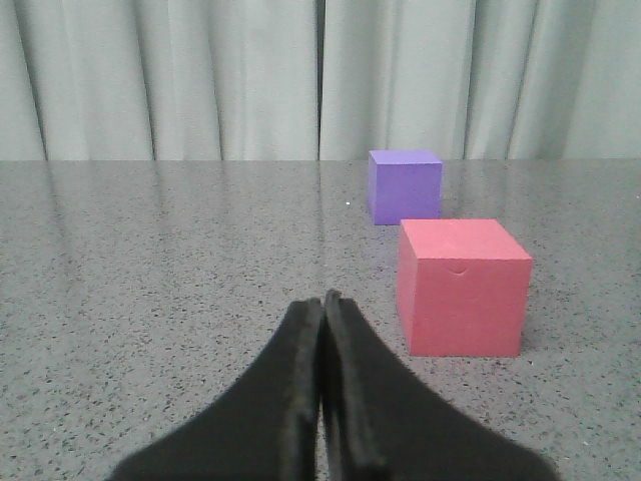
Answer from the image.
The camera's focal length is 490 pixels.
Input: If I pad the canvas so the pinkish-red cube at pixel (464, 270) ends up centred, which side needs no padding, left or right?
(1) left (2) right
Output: (1)
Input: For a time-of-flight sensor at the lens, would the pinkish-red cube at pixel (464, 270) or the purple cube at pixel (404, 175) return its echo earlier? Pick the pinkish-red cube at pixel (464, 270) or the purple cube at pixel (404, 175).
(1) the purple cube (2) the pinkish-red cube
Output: (2)
